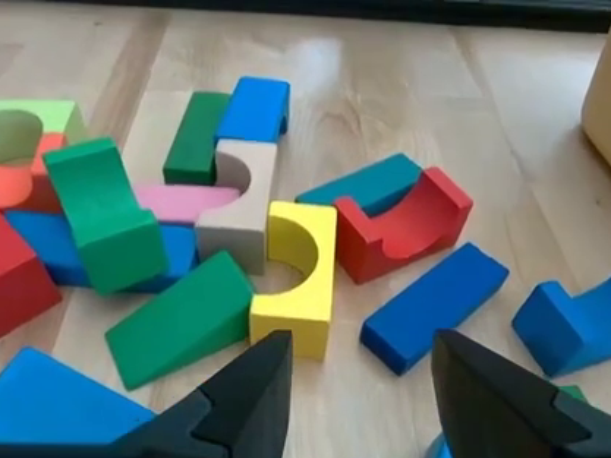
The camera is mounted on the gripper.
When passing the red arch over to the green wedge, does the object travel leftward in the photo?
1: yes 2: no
1
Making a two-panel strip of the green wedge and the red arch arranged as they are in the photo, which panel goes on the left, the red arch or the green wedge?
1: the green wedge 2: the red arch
1
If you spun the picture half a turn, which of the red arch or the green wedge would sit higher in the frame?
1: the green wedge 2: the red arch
1
